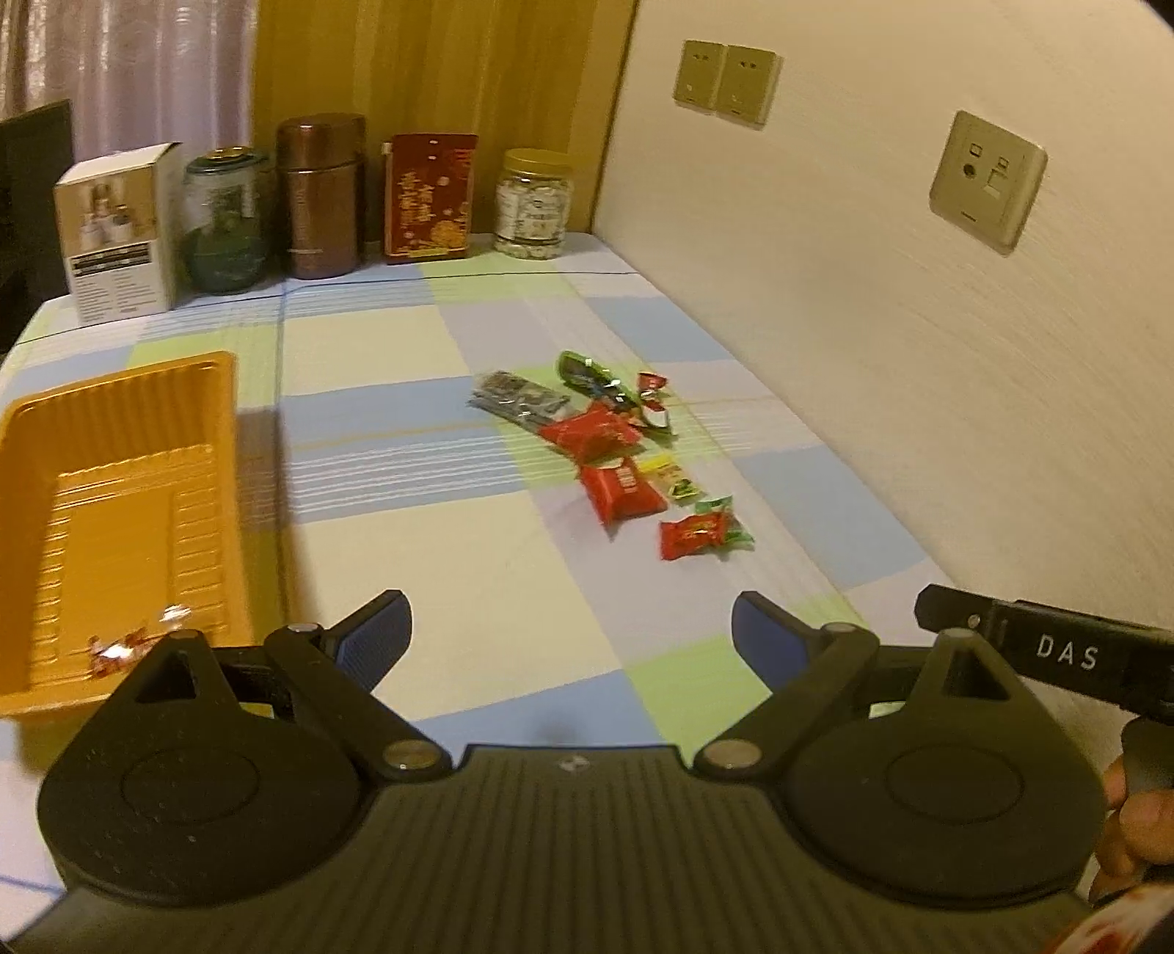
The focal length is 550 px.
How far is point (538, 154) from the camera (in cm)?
65.3
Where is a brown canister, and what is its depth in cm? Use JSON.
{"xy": [320, 150], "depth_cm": 49.4}
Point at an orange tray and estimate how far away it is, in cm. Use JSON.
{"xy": [119, 525], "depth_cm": 28.5}
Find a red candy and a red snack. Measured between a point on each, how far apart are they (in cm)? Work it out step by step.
Red candy: pixel (698, 531), depth ≈ 35.3 cm
Red snack: pixel (617, 492), depth ≈ 35.5 cm
Offset across the image ≈ 6.0 cm
Depth offset = 35.5 − 35.3 = 0.2 cm
Distance = √(offset across the image² + depth offset²) = √(6.0² + 0.2²) = 6.0 cm
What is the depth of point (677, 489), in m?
0.396
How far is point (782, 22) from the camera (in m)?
0.395
